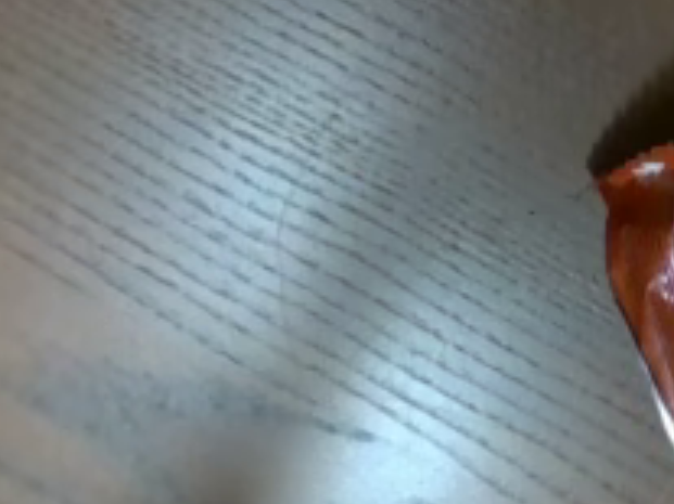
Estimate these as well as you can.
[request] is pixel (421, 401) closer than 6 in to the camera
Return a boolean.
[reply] false
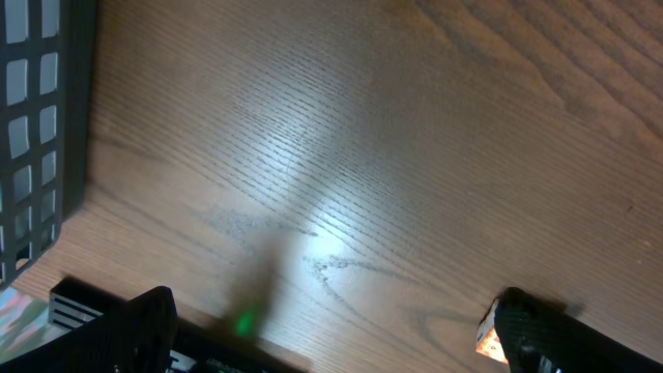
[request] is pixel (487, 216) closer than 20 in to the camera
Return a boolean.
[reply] true
